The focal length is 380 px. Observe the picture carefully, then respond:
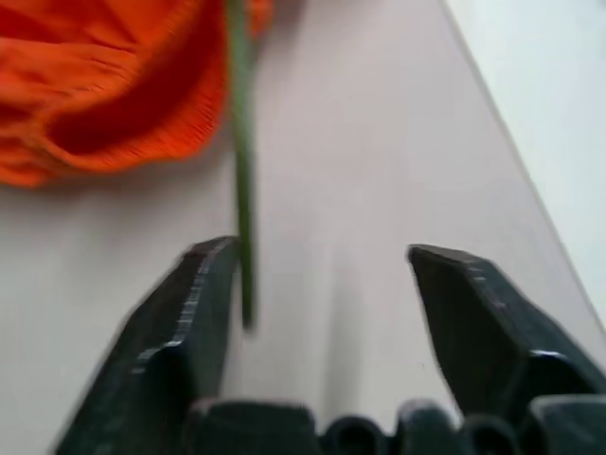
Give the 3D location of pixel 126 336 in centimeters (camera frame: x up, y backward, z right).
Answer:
(-1.8, -6.1, -2.8)

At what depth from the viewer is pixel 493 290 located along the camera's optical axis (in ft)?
0.226

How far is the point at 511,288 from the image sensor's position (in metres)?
0.069

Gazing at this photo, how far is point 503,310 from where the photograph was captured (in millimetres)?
65

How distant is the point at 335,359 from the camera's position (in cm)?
16.1

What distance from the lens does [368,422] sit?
0.207 ft

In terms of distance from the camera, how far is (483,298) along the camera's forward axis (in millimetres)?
68

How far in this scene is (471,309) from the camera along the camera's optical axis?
71 millimetres

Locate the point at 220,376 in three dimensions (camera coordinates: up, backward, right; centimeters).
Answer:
(-3.0, -7.4, -1.6)

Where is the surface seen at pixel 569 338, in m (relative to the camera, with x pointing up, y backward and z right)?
(-0.019, -0.062, 0.044)

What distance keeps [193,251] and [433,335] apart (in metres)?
0.058

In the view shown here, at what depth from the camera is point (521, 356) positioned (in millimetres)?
60

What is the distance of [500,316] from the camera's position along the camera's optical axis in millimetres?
64
